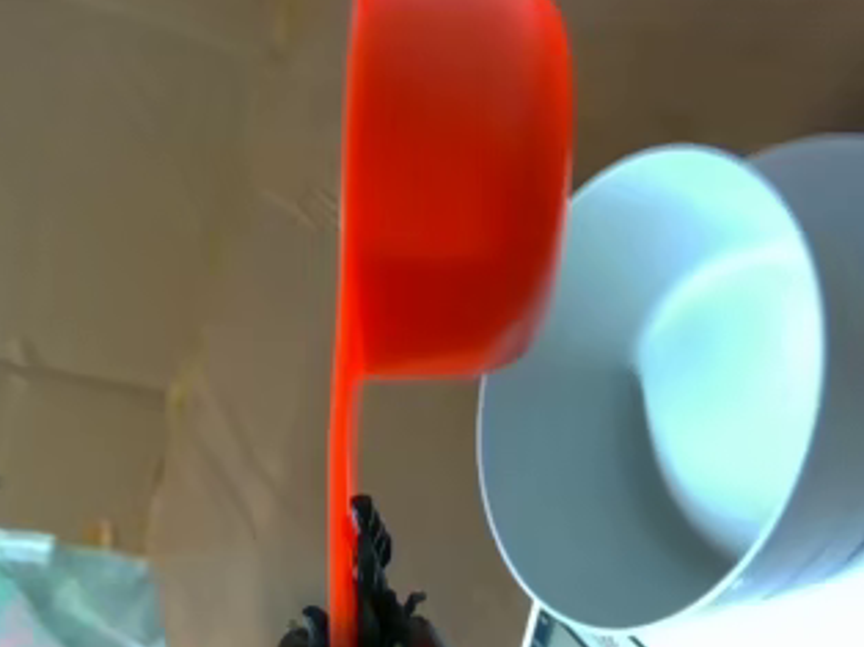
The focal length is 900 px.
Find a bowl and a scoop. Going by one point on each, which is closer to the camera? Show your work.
Bowl: pixel (692, 419), depth: about 25.4 cm
Scoop: pixel (460, 70), depth: about 11.2 cm
Depths: 11.2 < 25.4
Answer: scoop
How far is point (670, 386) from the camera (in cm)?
26.4
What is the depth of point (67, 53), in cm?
88.7
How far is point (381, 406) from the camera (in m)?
0.537
